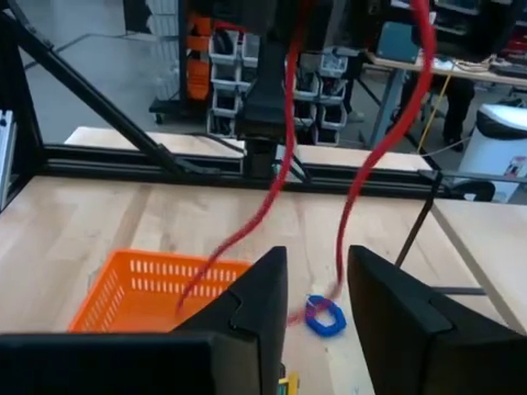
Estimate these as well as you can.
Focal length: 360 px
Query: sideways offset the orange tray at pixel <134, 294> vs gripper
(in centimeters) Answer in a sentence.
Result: The sideways correction needed to align the end effector with the orange tray at pixel <134, 294> is 17.8 centimeters to the left.
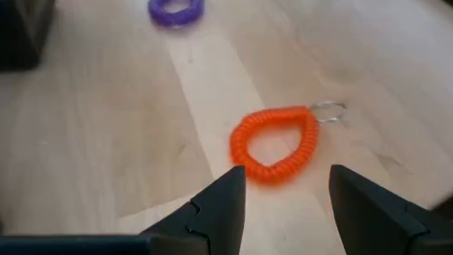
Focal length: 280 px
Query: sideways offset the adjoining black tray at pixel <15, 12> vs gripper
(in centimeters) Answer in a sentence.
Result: The sideways correction needed to align the end effector with the adjoining black tray at pixel <15, 12> is 14.5 centimeters to the left.
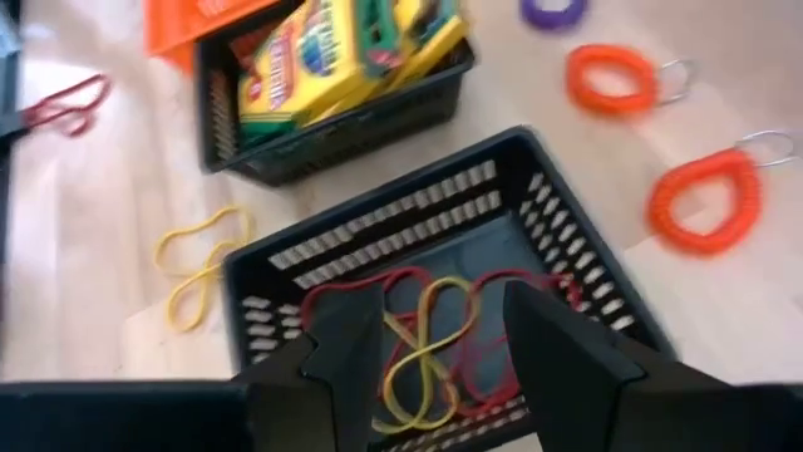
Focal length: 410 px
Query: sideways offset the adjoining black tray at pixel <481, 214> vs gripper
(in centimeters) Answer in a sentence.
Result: The sideways correction needed to align the end effector with the adjoining black tray at pixel <481, 214> is 3.0 centimeters to the right.
